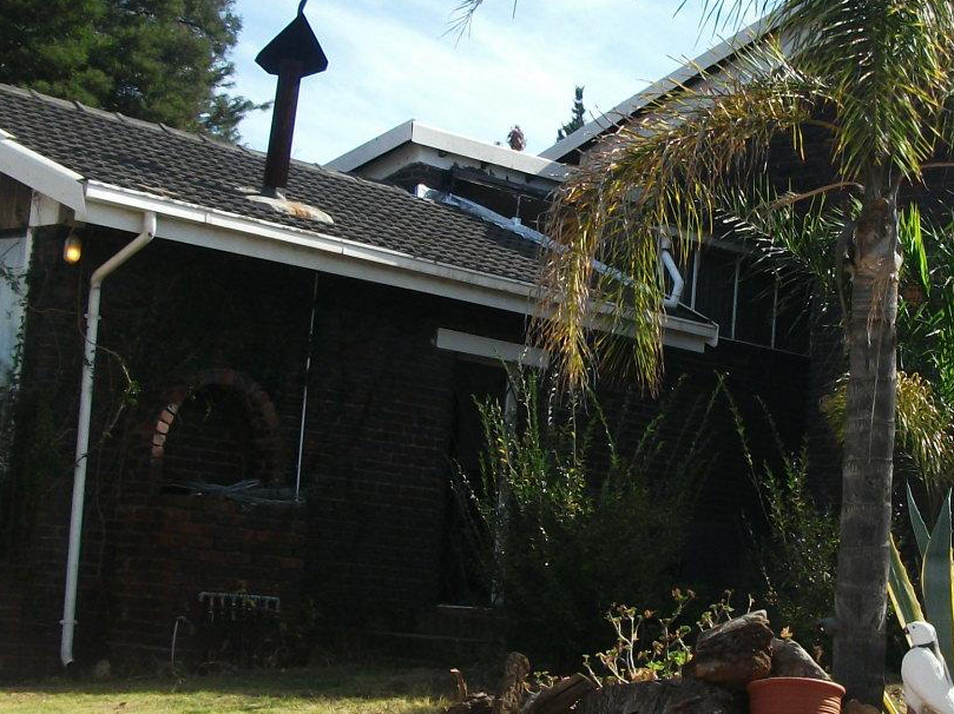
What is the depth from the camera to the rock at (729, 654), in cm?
629.7
